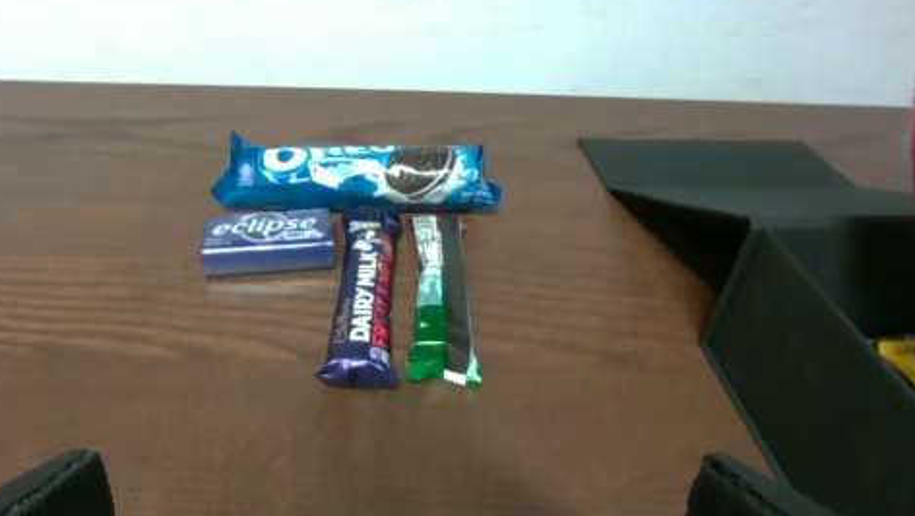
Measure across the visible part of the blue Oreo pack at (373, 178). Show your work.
Physical size: about 17.8 cm
Opposite edges: (228, 170), (495, 185)
Size in pixels = sqrt((495 - 228)^2 + (185 - 170)^2) = 267 px
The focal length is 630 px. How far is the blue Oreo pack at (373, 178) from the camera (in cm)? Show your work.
Depth = focal length * physical size / size in pixels = 630 * 17.8 / 267 = 42.0 cm
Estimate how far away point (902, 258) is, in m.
0.308
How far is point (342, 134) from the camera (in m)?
0.538
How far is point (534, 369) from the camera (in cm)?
33.0
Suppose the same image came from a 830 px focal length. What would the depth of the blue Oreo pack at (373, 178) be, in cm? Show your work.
Depth = focal length * physical size / size in pixels = 830 * 17.8 / 267 = 55.3 cm
